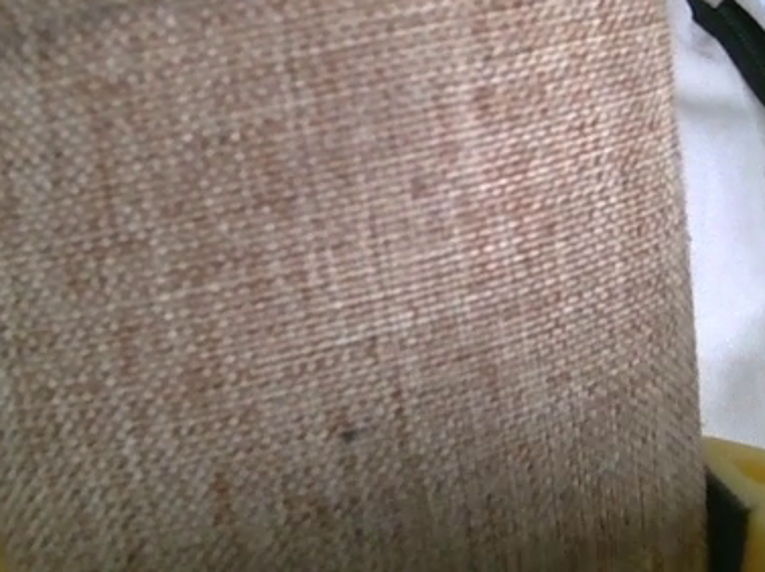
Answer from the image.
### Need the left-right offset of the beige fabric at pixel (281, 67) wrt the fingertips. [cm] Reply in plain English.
For the beige fabric at pixel (281, 67): 0.8 centimetres left.

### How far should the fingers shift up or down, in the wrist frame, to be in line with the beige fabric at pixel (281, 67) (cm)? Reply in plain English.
Roughly 5.5 centimetres up.

